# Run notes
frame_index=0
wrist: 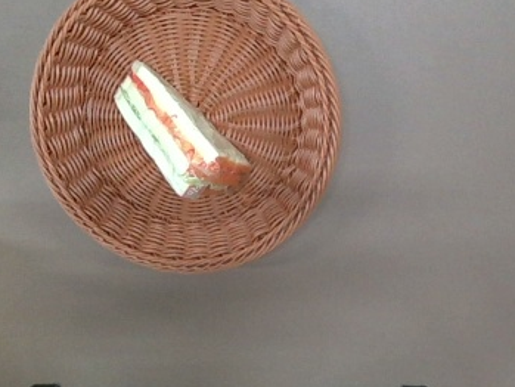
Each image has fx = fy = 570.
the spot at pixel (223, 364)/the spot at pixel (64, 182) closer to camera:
The spot at pixel (64, 182)
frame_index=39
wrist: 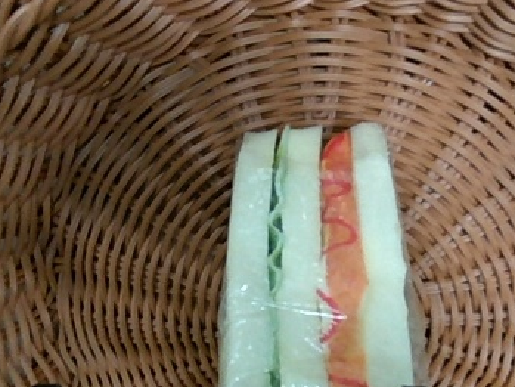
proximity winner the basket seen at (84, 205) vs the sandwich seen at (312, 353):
The sandwich
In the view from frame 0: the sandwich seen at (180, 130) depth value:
50.0 cm
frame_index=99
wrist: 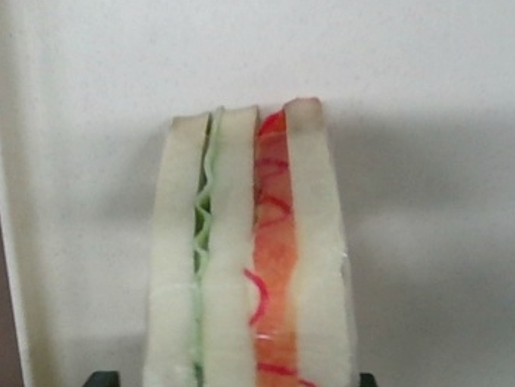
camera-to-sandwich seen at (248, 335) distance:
12.3 cm
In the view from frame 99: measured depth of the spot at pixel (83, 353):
20.0 cm
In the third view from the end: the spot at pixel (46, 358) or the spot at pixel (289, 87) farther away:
The spot at pixel (46, 358)
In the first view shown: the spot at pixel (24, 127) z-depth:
60.8 cm
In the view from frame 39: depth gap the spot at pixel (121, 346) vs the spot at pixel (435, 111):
3.2 cm
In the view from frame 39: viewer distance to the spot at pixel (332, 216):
16.2 cm
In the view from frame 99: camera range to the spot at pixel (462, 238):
18.9 cm
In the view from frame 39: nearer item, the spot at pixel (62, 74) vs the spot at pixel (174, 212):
The spot at pixel (62, 74)
